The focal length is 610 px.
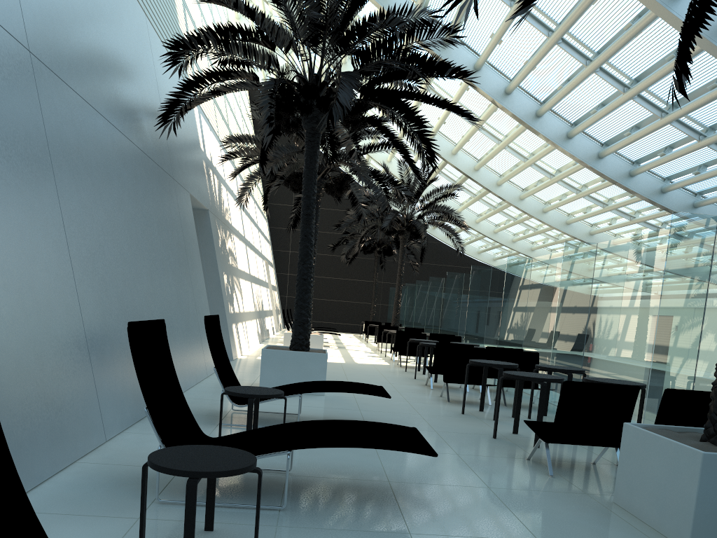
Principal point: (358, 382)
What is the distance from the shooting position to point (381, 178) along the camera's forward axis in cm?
1457

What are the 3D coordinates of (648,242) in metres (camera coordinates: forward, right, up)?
(7.83, 3.72, 1.80)

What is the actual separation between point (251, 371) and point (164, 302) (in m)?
3.73

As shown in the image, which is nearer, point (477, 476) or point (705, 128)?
point (477, 476)

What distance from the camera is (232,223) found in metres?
16.9

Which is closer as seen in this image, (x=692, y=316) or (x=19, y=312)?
(x=19, y=312)

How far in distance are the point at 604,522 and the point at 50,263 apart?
4.60 m

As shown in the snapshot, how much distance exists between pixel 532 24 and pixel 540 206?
990cm

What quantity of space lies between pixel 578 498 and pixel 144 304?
5227 millimetres

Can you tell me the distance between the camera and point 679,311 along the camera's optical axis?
6583mm

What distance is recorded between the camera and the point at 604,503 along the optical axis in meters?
4.79

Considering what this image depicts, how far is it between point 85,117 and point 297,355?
14.0 feet

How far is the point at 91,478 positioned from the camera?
435cm

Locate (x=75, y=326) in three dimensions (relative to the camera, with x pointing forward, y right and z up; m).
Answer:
(5.10, -2.36, 0.47)

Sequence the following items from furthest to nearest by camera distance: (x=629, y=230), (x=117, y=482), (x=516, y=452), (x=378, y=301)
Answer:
1. (x=378, y=301)
2. (x=629, y=230)
3. (x=516, y=452)
4. (x=117, y=482)

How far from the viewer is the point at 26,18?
16.4 feet

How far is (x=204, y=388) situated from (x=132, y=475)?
15.3ft

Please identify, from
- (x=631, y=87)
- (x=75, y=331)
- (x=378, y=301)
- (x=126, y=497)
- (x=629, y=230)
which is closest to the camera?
(x=126, y=497)

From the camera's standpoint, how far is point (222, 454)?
10.8 feet

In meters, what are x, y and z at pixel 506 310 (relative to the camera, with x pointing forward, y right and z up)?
(12.20, 2.96, 1.44)

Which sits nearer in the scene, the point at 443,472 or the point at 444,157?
the point at 443,472

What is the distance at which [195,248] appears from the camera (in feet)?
35.8

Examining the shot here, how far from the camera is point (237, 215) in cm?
1847
